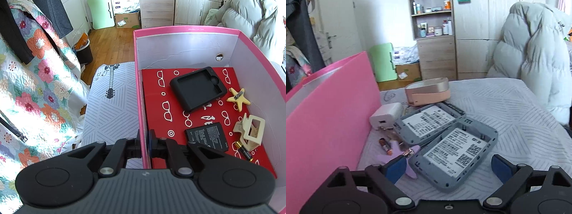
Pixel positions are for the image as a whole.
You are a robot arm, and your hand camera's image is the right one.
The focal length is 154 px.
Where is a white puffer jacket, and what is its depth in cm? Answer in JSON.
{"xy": [533, 58], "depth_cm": 51.6}
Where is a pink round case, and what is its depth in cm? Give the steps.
Position in the image: (428, 91)
Edge pixels: (406, 96), (449, 87)
Apparent size = √((449 − 406)² + (96 − 87)²) = 44 px
True size ≈ 6.6 cm
Depth = focal length × true size ÷ apparent size = 154 × 6.6 ÷ 44 = 23.1 cm
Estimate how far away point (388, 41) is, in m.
1.811
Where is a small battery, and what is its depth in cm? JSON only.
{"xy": [386, 145], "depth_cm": 18.1}
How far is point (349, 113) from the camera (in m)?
0.164
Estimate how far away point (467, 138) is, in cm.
17.4
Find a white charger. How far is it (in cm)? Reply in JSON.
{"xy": [386, 115], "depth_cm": 20.0}
